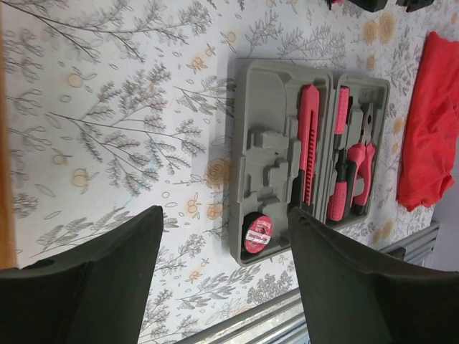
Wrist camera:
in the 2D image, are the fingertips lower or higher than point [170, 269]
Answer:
Higher
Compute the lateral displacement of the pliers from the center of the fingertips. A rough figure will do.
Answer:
0.18 m right
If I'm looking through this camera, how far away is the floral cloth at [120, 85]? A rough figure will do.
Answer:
Approximately 0.20 m
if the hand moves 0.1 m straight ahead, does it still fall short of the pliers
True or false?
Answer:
True
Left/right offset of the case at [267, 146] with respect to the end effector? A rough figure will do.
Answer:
0.04 m right
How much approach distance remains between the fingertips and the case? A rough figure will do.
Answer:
Approximately 0.11 m
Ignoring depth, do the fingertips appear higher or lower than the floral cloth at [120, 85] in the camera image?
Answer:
Lower
